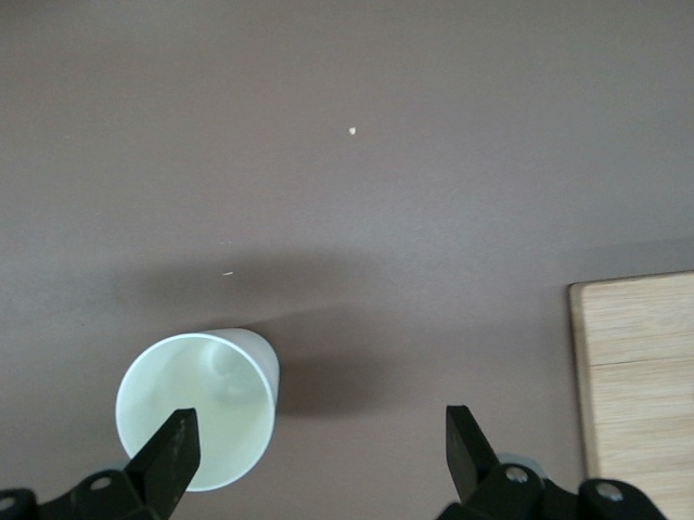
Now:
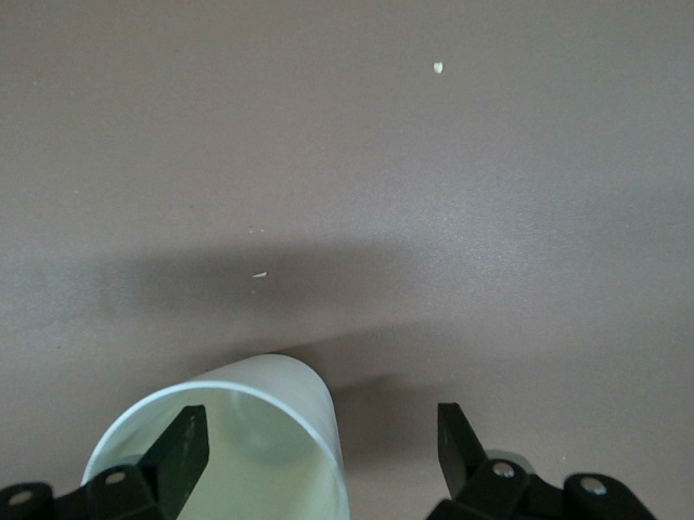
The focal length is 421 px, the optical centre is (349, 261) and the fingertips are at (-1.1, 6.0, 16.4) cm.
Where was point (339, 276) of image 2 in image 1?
[285, 274]
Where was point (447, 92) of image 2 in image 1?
[359, 148]
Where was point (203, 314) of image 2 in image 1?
[187, 301]
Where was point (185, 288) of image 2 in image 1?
[175, 283]
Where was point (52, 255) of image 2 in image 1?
[78, 258]
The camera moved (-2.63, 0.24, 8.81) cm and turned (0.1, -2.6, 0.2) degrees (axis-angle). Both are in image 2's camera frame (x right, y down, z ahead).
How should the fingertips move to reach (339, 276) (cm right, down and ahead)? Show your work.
In image 1: (285, 274)
Lens distortion: small
With the camera's turn undone = (285, 274) rotated by (-0.1, 2.6, -0.2) degrees = (304, 275)
Parallax in x = 304 − 339 = -35 px
Pixels from centre = 304 − 349 = -45 px
Depth = (focal length × move right − pixels from centre × move ahead) / parallax = (421 × (-2.63) − (-45) × 8.81) / (-35) = (-1107.23 − (-396.45)) / (-35) = -710.78 / (-35) = 20.3 cm
Right of the camera = (x − centre x) × depth / focal length = (339 − 349) × 20.3 / 421 = -0.5 cm
Down from the camera = (y − centre y) × depth / focal length = (276 − 261) × 20.3 / 421 = 0.7 cm
From the fingertips = (right, down, depth) − fingertips = (-0.5, 0.7, 20.3) − (-1.1, 6.0, 16.4) = (0.6, -5.3, 3.9) cm
Between the fingers? no
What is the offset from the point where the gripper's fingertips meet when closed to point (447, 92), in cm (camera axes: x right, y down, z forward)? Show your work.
In image 1: (359, 148)
Lens distortion: small
With the camera's turn undone = (359, 148) rotated by (-0.1, 2.6, -0.2) degrees = (378, 148)
Parallax in x = 378 − 447 = -69 px
Pixels from centre = 378 − 349 = 29 px
Depth = (focal length × move right − pixels from centre × move ahead) / parallax = (421 × (-2.63) − 29 × 8.81) / (-69) = (-1107.23 − 255.49) / (-69) = -1362.72 / (-69) = 19.7 cm
Right of the camera = (x − centre x) × depth / focal length = (447 − 349) × 19.7 / 421 = 4.6 cm
Down from the camera = (y − centre y) × depth / focal length = (92 − 261) × 19.7 / 421 = -7.9 cm
From the fingertips = (right, down, depth) − fingertips = (4.6, -7.9, 19.7) − (-1.1, 6.0, 16.4) = (5.7, -13.9, 3.3) cm
Between the fingers? no
